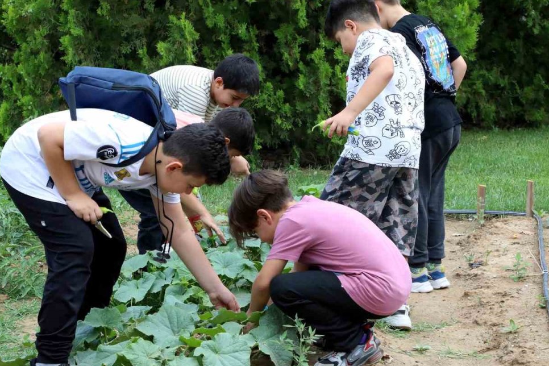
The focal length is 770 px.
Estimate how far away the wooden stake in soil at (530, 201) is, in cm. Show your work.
Opposite edges: (530, 180), (529, 216)
True size: about 27.8 cm
Size in the image = sqrt((530 - 529)^2 + (216 - 180)^2) = 36 px
Depth = focal length * true size / size in the image = 770 * 27.8 / 36 = 594.6 cm
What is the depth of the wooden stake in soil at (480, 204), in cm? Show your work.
Opposite edges: (481, 184), (480, 224)
True size: about 30.1 cm
Size in the image = sqrt((481 - 480)^2 + (224 - 184)^2) = 40 px
Depth = focal length * true size / size in the image = 770 * 30.1 / 40 = 579.4 cm
